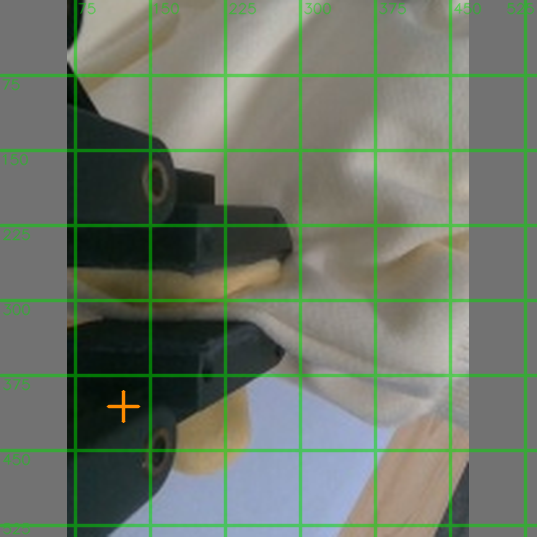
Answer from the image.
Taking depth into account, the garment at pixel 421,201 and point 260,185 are 1.4 inches apart.
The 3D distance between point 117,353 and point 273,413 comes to 6.9 inches.
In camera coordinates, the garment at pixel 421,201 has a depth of 3.8 inches.
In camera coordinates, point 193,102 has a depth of 4.9 inches.
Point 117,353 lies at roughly 3.2 inches from the camera.
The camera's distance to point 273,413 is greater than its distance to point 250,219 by 6.1 inches.
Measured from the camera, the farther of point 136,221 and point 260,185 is point 260,185.
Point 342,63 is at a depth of 4.4 inches.
